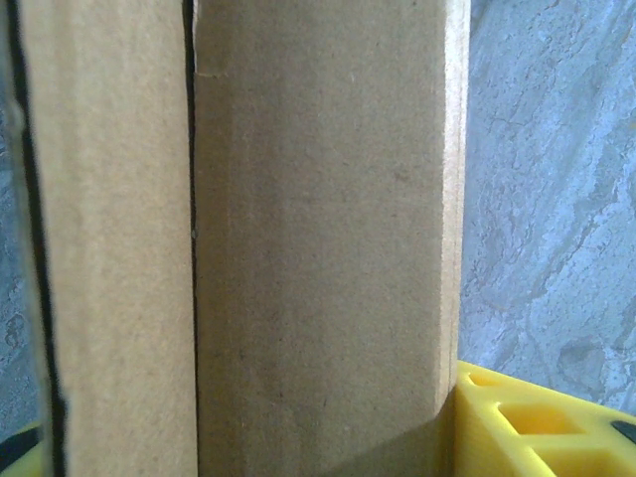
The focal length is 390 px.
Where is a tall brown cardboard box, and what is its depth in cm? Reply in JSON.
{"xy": [330, 101], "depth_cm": 6.4}
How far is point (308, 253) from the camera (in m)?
0.066
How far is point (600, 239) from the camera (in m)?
0.237
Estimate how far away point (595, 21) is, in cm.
23.3
